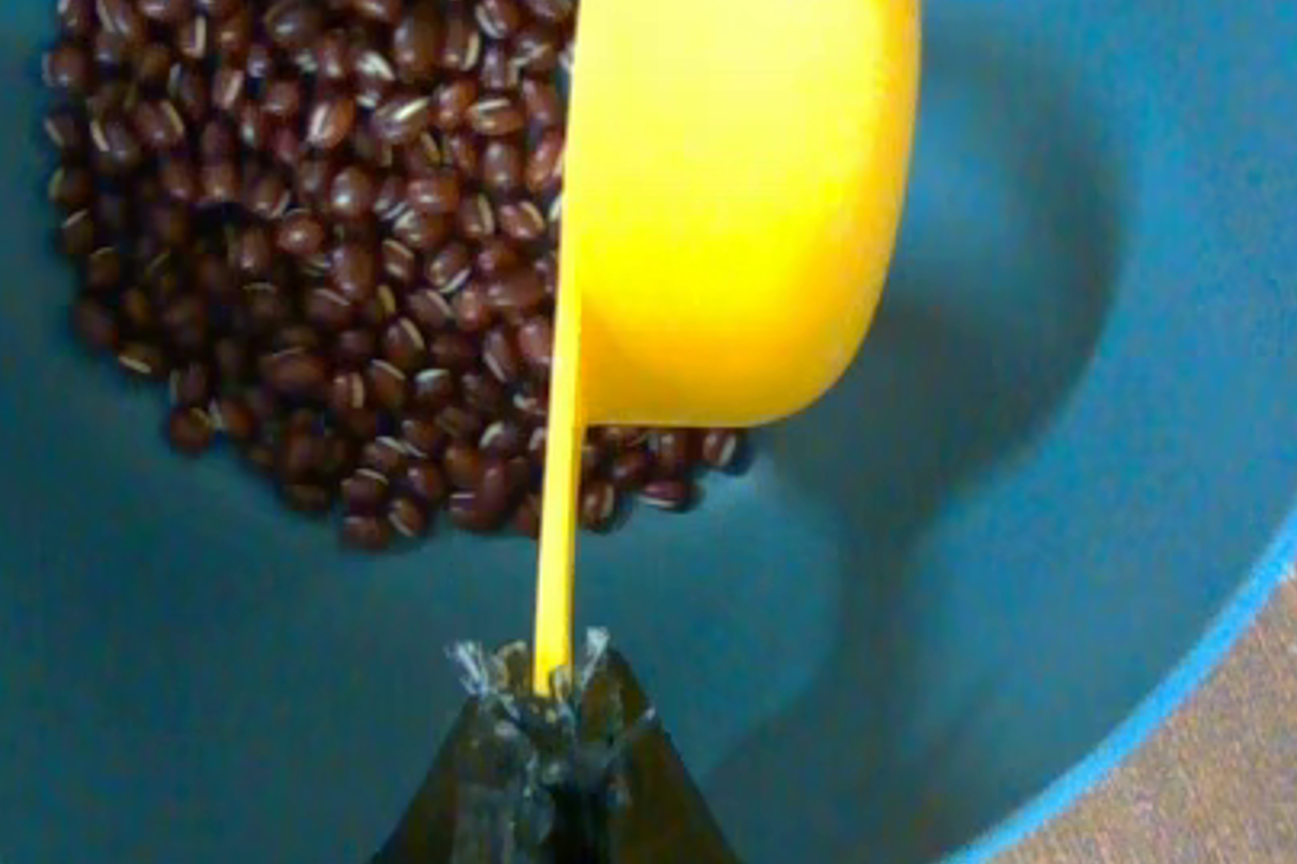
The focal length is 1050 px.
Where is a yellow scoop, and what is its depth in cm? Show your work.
Position in the image: (749, 40)
Edge pixels: (563, 244), (883, 273)
Size in pixels = sqrt((883 - 563)^2 + (273 - 244)^2) = 321 px
Real size ≈ 3.1 cm
Depth = focal length * real size / size in pixels = 1050 * 3.1 / 321 = 10.1 cm
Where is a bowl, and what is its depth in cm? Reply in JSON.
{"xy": [91, 660], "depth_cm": 12.4}
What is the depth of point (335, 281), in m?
0.149
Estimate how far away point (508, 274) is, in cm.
14.8
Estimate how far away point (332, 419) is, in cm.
15.3
